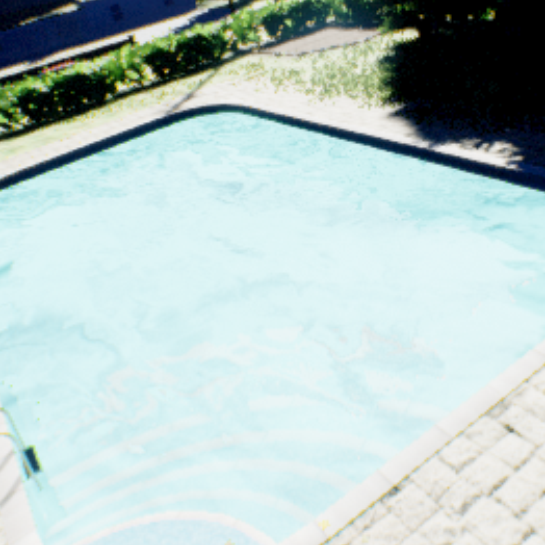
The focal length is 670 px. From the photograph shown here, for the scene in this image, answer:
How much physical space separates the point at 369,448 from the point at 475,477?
2.76 m

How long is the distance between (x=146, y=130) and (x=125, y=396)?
43.6 feet

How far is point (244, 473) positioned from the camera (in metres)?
9.48

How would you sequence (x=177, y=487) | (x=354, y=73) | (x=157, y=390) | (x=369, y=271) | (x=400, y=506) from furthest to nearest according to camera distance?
(x=354, y=73), (x=369, y=271), (x=157, y=390), (x=177, y=487), (x=400, y=506)

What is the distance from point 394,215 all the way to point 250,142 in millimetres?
8614

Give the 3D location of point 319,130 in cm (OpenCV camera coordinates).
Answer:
(144, -433, 1953)

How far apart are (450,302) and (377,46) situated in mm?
16593

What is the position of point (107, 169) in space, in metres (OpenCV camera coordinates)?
(-5.92, -3.96, 25.17)

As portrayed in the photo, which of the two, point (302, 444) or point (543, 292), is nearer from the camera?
point (302, 444)

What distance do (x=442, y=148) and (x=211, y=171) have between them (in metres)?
13.5

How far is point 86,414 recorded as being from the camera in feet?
47.9

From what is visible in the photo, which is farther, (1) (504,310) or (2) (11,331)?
(2) (11,331)

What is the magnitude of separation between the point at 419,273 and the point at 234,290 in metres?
4.88

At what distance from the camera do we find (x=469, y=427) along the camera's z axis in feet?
25.3

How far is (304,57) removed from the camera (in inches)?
1121

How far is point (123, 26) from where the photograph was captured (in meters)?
60.7

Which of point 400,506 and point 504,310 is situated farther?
point 504,310

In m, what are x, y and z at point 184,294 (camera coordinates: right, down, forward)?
(-2.17, 0.41, 18.16)

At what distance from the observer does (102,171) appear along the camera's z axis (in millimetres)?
25137

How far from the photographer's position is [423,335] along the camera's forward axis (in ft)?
42.2

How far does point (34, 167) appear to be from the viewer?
78.8 feet

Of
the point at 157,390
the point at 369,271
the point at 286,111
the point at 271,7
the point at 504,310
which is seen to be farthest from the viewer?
the point at 271,7

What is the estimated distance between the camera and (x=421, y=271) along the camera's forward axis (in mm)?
15014
